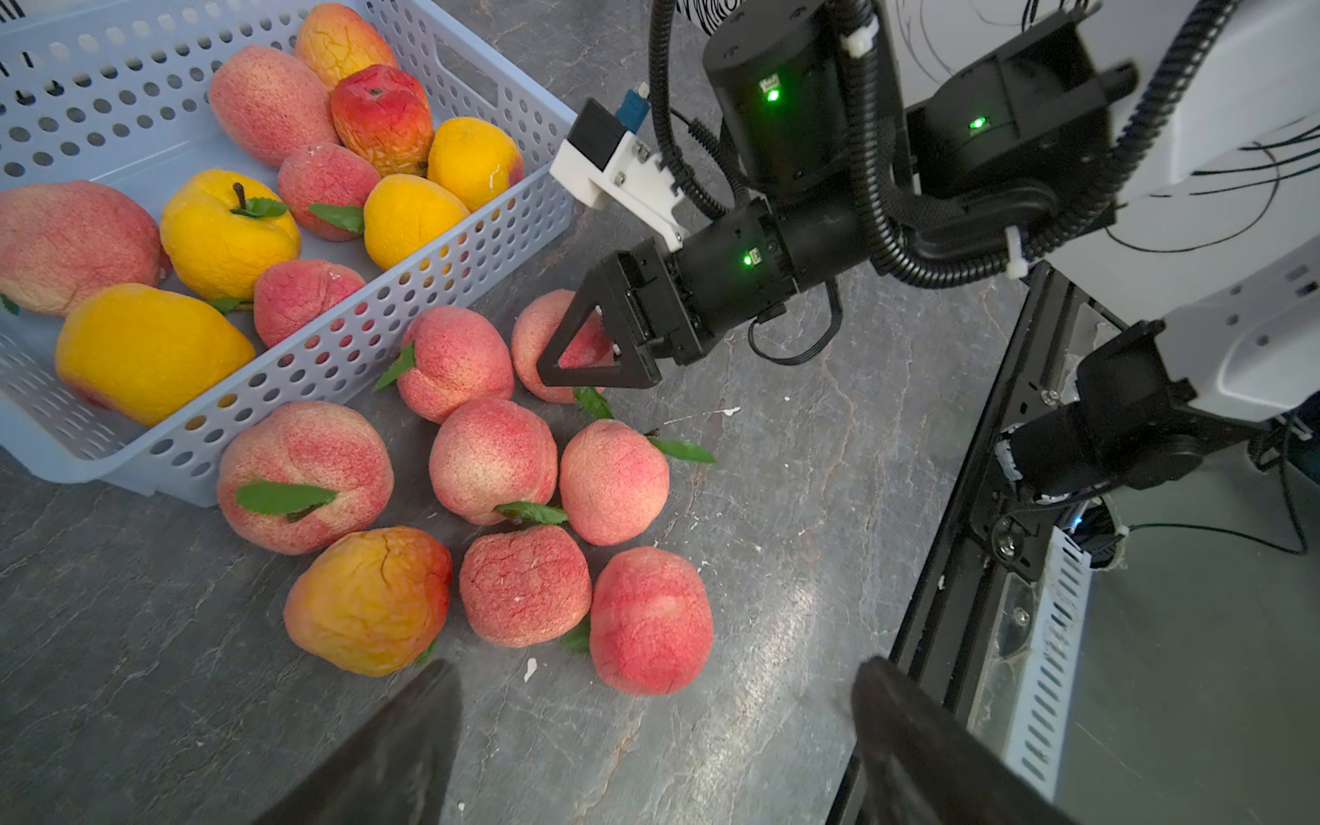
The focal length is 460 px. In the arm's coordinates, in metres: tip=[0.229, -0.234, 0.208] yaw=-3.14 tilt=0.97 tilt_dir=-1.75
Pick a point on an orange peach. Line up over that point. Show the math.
Orange peach: pixel (492, 451)
Going straight down, the gripper lands at: (566, 675)
Gap right in the image ≈ -0.053 m
Gap up in the image ≈ 0.098 m
Image right, in the arm's axes = (cos(yaw), sin(yaw)) = (cos(-3.14), sin(-3.14)) = (-1.000, -0.002)
Image up, in the arm's axes = (-sin(yaw), cos(yaw)) = (0.002, -1.000)
Move = gap right × image right + gap up × image up = -0.053 × (-1.000, -0.002) + 0.098 × (0.002, -1.000) = (0.053, -0.098) m
Target = tip + move = (0.229, -0.234) + (0.053, -0.098) = (0.282, -0.332) m
Length of the move = √(0.053² + (-0.098)²) = 0.111 m
Lined up before the move (within 0.02 m)? 0.111 ≥ 0.02, so no
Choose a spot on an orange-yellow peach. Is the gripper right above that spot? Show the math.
Orange-yellow peach: pixel (368, 599)
Going straight down, the gripper lands at: (566, 675)
Gap right in the image ≈ -0.096 m
Gap up in the image ≈ 0.029 m
Image right, in the arm's axes = (cos(yaw), sin(yaw)) = (cos(-3.14), sin(-3.14)) = (-1.000, -0.002)
Image up, in the arm's axes = (-sin(yaw), cos(yaw)) = (0.002, -1.000)
Move = gap right × image right + gap up × image up = -0.096 × (-1.000, -0.002) + 0.029 × (0.002, -1.000) = (0.096, -0.029) m
Target = tip + move = (0.229, -0.234) + (0.096, -0.029) = (0.325, -0.263) m
Length of the move = √(0.096² + (-0.029)²) = 0.100 m
Lined up (within 0.02 m)? 0.100 ≥ 0.02, so no
